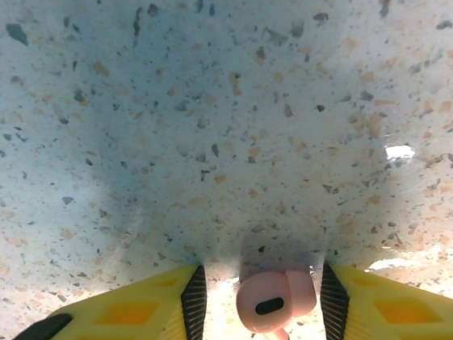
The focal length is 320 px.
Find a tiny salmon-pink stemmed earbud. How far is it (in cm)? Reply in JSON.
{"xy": [271, 297], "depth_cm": 8.1}
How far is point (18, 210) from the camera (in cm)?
8.2
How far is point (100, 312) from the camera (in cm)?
6.5
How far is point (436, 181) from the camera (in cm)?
7.6
